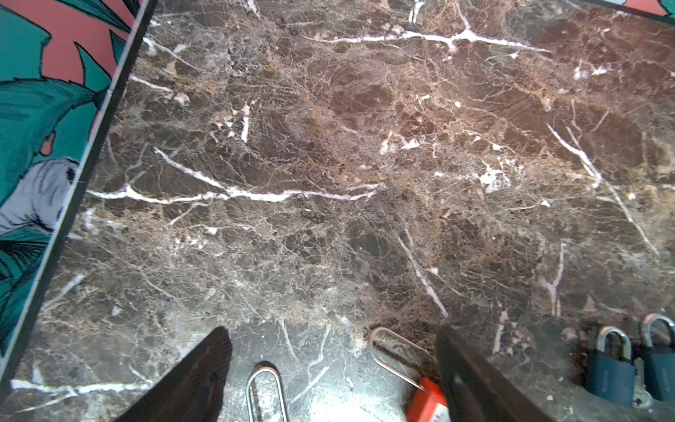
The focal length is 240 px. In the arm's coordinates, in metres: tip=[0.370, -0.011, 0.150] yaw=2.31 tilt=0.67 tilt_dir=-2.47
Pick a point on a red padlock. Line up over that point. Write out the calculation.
Red padlock: at (430, 399)
Spot straight below the gripper: (320, 291)
Offset right in the picture ≈ 0.093 m
Offset up in the picture ≈ -0.081 m
Picture right, in the arm's axes = (cos(yaw), sin(yaw)) = (cos(2.31), sin(2.31)) = (-0.674, 0.739)
Picture up, in the arm's axes = (-sin(yaw), cos(yaw)) = (-0.739, -0.674)
Move = offset right × picture right + offset up × picture up = 0.093 × (-0.674, 0.739) + (-0.081) × (-0.739, -0.674) = (-0.003, 0.123) m
Target = tip + move = (0.370, -0.011) + (-0.003, 0.123) = (0.367, 0.112) m
Distance to move = √((-0.003)² + 0.123²) = 0.123 m
Lined up before moving (within 0.02 m)? 0.123 ≥ 0.02, so no
